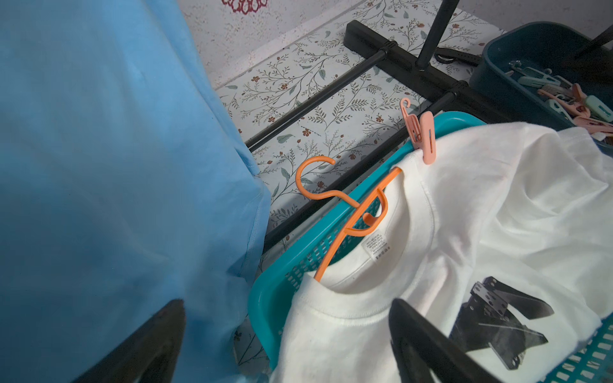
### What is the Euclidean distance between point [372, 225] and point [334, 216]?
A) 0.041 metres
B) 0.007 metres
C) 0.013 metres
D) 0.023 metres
A

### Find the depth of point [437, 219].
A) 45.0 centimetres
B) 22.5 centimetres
B

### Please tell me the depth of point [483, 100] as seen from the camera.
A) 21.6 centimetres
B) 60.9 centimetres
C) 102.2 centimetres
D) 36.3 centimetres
D

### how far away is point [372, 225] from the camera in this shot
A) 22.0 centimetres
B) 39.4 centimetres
A

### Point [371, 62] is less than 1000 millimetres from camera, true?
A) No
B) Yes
B

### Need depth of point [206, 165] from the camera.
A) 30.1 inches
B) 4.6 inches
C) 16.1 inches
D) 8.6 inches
D

